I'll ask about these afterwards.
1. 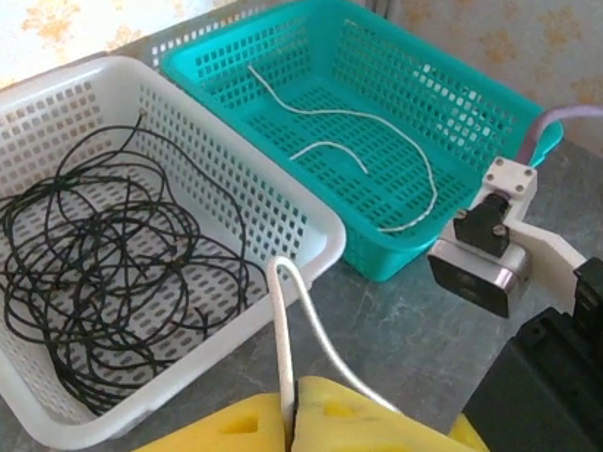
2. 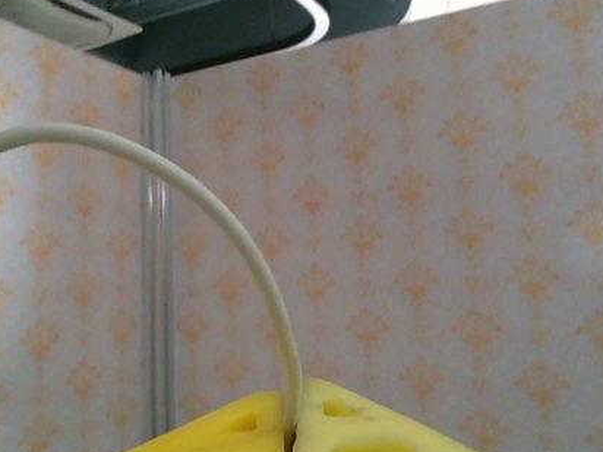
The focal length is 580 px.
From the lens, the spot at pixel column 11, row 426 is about 69 centimetres away.
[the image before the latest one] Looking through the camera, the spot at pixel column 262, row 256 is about 54 centimetres away.
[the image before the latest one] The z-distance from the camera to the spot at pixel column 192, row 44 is 62 centimetres.
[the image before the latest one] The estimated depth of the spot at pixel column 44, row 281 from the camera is 51 centimetres.
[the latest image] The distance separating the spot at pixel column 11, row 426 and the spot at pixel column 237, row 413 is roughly 73 centimetres.
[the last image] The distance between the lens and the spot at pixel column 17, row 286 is 71 centimetres.
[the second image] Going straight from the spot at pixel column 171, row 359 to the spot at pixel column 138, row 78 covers 45 centimetres.
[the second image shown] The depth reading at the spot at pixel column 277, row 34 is 342 centimetres.
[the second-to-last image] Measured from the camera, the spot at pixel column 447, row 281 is 28 centimetres away.
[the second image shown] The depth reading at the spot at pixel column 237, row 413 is 8 centimetres.
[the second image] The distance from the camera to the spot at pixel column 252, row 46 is 349 centimetres.
